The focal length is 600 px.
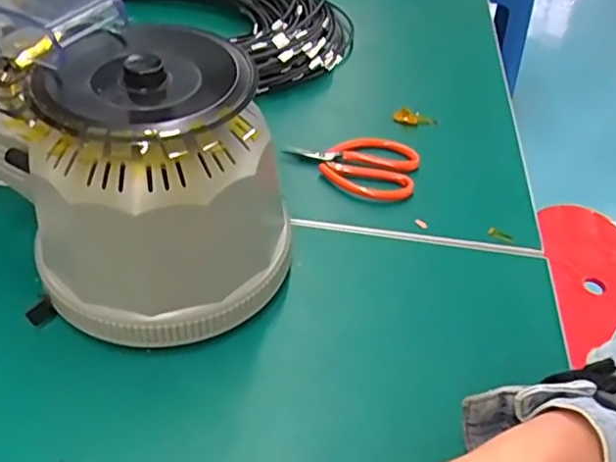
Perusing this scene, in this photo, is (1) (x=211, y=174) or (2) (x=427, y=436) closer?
(1) (x=211, y=174)

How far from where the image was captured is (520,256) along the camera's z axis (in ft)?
1.461

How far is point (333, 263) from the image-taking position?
43.4cm

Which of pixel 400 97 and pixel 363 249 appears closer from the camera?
pixel 363 249

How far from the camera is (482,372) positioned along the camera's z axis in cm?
40.6

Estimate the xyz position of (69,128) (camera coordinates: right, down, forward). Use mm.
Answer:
(-114, -49, 291)

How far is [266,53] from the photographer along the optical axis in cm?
58.2

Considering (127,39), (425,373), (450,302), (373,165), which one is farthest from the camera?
(373,165)

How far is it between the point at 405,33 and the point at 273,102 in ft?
1.703

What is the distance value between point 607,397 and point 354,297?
180mm

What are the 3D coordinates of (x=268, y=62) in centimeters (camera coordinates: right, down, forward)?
(-3.8, -16.3, 58.2)

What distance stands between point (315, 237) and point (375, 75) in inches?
28.83

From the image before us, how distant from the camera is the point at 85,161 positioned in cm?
31.1

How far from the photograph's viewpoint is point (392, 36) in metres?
1.038

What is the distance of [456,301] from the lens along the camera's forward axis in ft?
1.417

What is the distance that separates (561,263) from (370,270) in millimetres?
520

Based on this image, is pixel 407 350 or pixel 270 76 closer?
pixel 407 350

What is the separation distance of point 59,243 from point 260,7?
437 millimetres

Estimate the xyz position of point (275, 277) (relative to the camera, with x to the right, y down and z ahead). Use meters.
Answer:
(-0.021, 0.030, 0.396)

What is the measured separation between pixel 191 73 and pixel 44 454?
218 millimetres

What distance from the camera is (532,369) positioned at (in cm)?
40.7

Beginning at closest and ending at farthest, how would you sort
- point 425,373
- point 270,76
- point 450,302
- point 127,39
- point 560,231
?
1. point 127,39
2. point 425,373
3. point 450,302
4. point 270,76
5. point 560,231

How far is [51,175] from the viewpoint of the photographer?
0.315 metres
